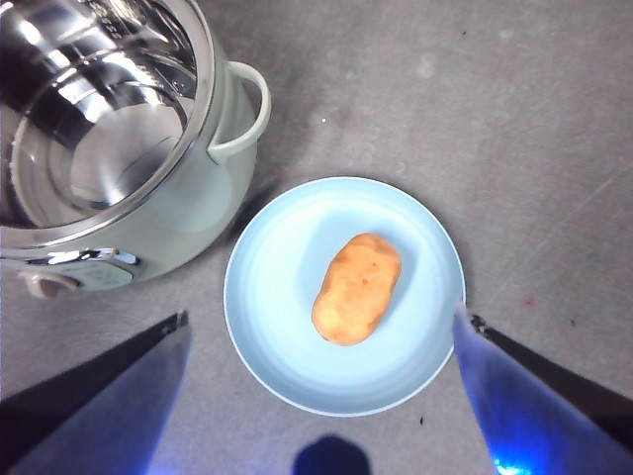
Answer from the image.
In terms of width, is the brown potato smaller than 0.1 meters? yep
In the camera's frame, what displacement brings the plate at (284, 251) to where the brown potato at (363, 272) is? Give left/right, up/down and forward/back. 0.066 meters right, then 0.014 meters down, then 0.062 meters back
